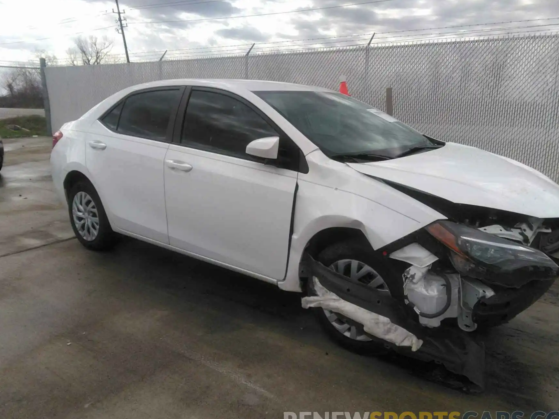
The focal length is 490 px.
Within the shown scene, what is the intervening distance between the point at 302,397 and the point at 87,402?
1.23 m

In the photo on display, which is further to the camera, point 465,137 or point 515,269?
point 465,137

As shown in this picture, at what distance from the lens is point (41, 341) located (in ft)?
11.5

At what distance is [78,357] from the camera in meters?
3.31

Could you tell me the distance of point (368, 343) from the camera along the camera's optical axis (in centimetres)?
318

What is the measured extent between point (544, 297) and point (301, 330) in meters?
2.27

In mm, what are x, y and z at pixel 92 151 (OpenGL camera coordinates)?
(-1799, 559, -4803)

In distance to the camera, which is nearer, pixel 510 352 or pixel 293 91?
pixel 510 352

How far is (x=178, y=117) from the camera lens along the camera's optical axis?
13.8ft

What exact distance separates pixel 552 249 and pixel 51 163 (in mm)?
4836

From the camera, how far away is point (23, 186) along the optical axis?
879 cm

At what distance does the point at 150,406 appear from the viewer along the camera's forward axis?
9.19ft

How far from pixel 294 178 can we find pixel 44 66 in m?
17.5

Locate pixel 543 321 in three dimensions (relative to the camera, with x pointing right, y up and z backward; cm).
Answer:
(209, -89, -384)

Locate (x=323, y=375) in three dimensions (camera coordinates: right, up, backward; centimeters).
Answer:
(28, -105, -309)

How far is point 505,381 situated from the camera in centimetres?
306

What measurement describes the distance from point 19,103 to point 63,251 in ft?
89.2

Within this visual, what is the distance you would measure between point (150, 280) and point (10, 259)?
1.66m

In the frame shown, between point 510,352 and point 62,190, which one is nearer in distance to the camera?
point 510,352

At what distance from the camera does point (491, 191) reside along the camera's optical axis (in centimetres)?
294

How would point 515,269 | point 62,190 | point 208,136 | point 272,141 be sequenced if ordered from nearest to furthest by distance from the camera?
point 515,269, point 272,141, point 208,136, point 62,190

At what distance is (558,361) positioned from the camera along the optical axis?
10.7 feet

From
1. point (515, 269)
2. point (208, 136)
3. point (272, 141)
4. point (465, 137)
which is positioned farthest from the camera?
point (465, 137)
